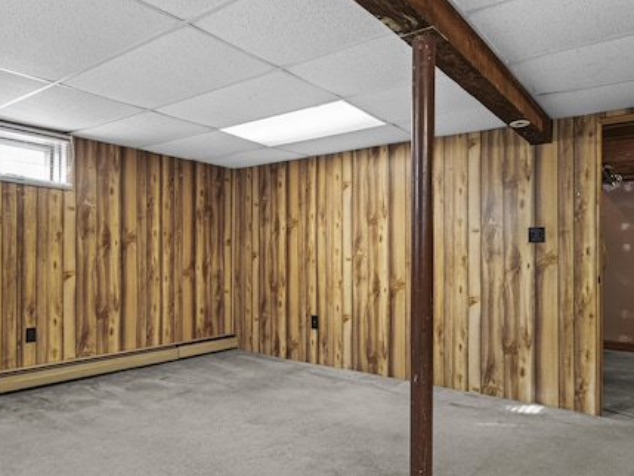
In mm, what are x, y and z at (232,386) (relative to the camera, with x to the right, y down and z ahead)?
(-723, 1283, 4098)

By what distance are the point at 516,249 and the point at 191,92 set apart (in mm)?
2700

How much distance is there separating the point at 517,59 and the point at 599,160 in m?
1.36

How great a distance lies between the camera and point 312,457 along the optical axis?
102 inches

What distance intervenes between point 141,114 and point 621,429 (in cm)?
404

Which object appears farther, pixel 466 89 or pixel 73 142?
pixel 73 142

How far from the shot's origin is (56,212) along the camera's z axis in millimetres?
4303

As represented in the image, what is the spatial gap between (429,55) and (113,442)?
8.94 feet

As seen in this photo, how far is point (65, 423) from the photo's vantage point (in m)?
3.18

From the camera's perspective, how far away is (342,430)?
300 cm

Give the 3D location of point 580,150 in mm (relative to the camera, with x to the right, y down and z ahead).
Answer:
(1971, -657, 3514)

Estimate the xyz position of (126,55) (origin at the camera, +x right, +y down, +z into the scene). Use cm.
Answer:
(-102, -98, 263)

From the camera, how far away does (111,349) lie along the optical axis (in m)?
4.63

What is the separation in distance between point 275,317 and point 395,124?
8.58ft

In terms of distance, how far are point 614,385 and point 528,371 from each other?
3.77ft

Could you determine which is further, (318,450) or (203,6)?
(318,450)

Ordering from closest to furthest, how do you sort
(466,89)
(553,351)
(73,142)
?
(466,89)
(553,351)
(73,142)

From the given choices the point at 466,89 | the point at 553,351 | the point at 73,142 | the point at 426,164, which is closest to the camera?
the point at 426,164

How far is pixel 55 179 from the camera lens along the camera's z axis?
431cm

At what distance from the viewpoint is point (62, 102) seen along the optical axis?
135 inches

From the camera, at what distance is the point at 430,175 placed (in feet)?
6.56

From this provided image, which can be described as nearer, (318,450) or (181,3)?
(181,3)

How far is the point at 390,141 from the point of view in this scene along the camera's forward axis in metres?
4.44
